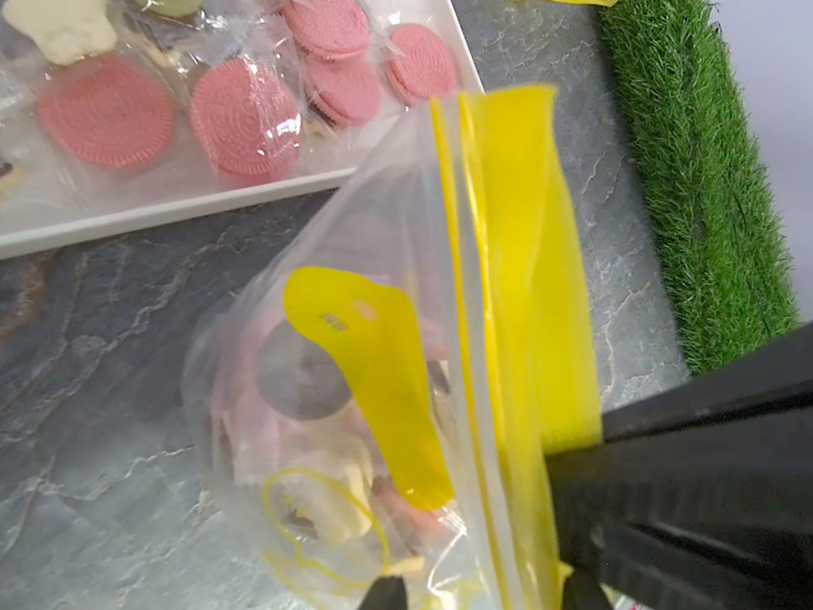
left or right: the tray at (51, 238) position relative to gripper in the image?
left
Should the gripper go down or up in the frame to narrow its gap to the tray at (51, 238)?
up
